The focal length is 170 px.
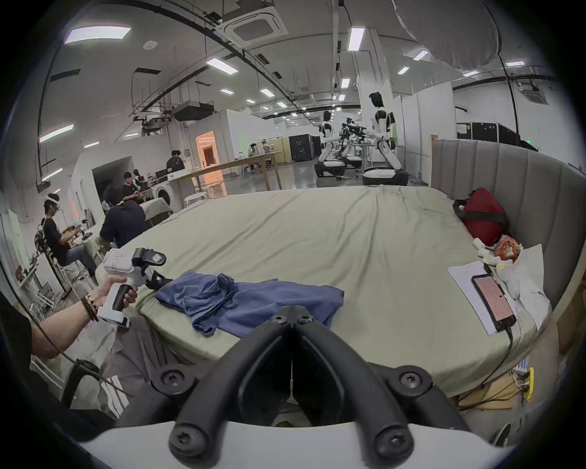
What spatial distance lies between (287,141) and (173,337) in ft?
27.579

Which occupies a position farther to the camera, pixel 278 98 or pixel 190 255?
pixel 278 98

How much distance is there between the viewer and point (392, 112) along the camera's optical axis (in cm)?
178.4

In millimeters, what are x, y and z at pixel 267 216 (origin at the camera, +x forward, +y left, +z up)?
(797, 120, 87)

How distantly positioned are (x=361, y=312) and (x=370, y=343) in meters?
0.066

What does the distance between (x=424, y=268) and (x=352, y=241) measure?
0.745ft

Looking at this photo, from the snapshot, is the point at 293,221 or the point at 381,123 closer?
the point at 293,221

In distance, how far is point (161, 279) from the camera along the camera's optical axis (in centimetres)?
39.4

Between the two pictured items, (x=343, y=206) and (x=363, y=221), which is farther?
(x=343, y=206)

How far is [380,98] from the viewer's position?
1789 mm

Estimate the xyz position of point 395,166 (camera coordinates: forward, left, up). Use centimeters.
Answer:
(216.2, -152.3, 101.4)

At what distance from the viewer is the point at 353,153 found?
4.748 m

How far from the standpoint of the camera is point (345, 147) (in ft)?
14.622

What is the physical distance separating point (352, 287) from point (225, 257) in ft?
1.267

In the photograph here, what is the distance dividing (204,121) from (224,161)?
2191 millimetres

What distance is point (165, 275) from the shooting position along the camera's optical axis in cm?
46.2

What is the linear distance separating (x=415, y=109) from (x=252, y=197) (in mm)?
3461

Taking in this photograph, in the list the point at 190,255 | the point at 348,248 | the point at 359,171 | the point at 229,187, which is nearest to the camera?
the point at 348,248

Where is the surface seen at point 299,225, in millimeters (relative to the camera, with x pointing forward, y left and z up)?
(657, -26, 36)

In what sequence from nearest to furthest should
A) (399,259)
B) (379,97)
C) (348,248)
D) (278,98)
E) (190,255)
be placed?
1. (399,259)
2. (348,248)
3. (190,255)
4. (379,97)
5. (278,98)

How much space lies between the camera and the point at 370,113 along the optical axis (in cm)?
436.5

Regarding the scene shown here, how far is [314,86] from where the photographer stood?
20.920 ft

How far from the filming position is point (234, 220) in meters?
0.807
